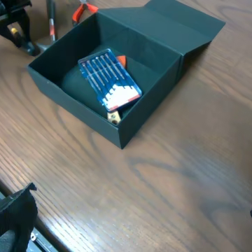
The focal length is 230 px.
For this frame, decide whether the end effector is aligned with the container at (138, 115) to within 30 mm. No.
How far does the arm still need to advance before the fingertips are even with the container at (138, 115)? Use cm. 27 cm or so.
